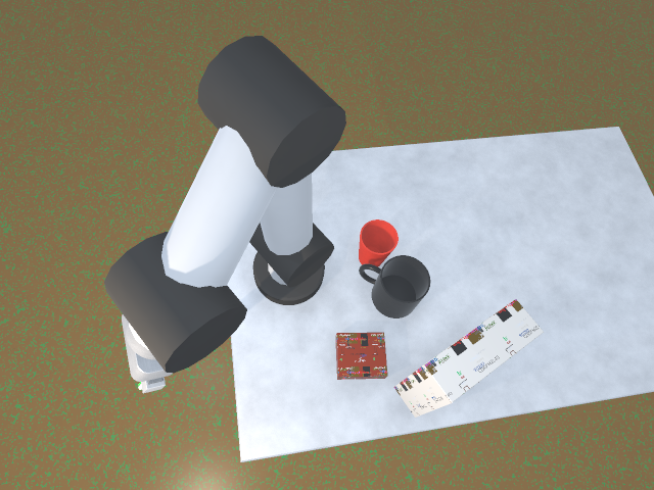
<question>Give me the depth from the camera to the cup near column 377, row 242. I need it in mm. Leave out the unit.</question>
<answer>931</answer>
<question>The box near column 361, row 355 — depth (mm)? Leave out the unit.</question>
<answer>834</answer>
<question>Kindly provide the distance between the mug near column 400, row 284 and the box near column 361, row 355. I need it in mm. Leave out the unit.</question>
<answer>165</answer>
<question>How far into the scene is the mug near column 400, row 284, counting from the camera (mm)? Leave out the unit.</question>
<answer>920</answer>
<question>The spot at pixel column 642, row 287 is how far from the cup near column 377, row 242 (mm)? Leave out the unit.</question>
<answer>536</answer>
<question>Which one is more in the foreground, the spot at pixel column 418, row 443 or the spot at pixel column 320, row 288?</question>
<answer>spot at pixel column 320, row 288</answer>
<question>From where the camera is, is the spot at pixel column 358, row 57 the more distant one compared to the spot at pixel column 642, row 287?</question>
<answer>yep</answer>
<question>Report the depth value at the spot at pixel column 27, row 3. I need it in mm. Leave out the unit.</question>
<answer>2157</answer>
